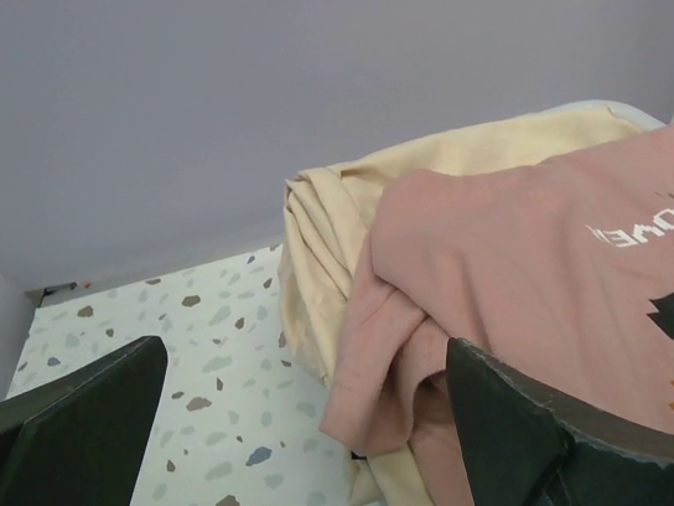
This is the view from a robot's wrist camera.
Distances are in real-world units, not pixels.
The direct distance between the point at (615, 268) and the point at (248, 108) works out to 33 cm.
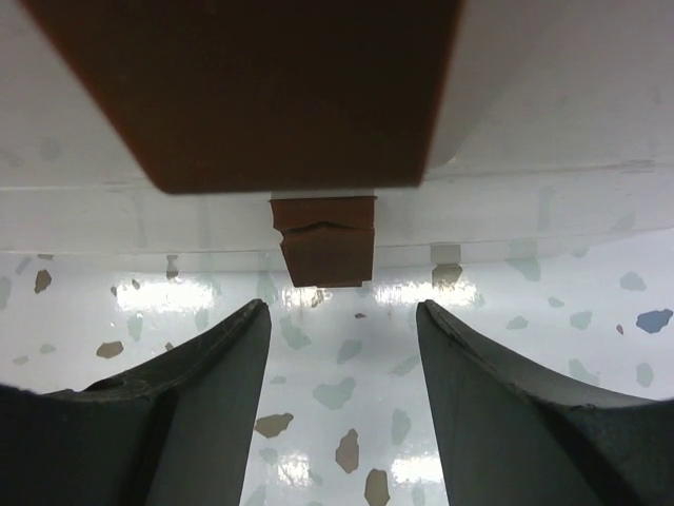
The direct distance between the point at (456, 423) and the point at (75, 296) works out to 21 cm.
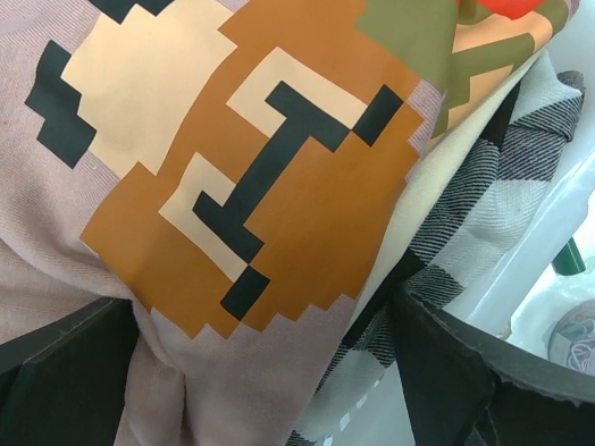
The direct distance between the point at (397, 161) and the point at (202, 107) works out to 5 cm.
